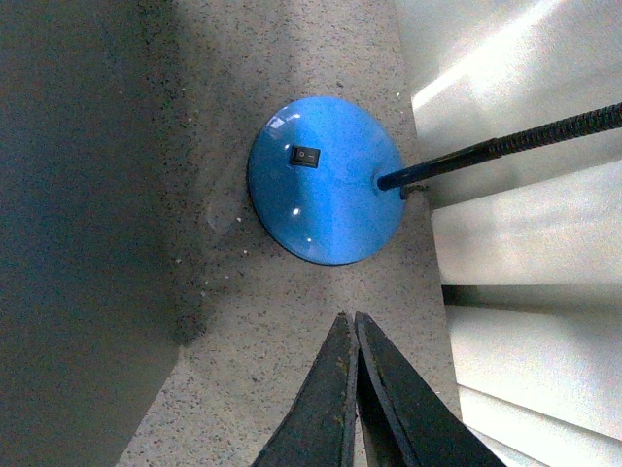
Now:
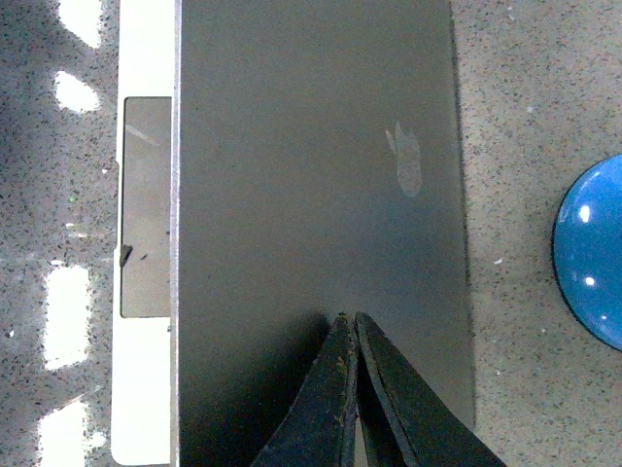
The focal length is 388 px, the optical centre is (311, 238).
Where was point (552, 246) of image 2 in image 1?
[249, 179]
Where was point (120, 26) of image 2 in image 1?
out of view
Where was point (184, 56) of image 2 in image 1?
moved
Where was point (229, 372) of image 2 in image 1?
out of view
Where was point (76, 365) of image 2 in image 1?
out of view
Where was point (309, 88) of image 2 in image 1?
out of view
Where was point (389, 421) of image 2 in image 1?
on the gripper
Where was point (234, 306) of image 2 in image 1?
out of view
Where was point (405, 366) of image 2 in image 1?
on the gripper
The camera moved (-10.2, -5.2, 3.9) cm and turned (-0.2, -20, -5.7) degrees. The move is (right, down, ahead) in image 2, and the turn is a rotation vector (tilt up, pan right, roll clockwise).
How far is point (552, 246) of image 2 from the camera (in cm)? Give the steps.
Match in image 1: (249, 179)
Lens distortion: small
Without the rotation = (249, 179) rotated by (0.2, 20, 5.7) degrees = (392, 178)
Disparity in x = 392 − 552 = -160 px
Pixels from centre = 392 − 311 = 81 px
Depth = (focal length × move right − pixels from centre × move ahead) ÷ disparity = (388 × (-10.2) − 81 × 3.9) ÷ (-160) = (-3957.6 − 315.9) ÷ (-160) = -4273.5 ÷ (-160) = 26.7 cm
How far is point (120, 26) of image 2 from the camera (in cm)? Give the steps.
Match in image 1: out of view, so can't triangulate
Estimated depth ≈ 25.1 cm
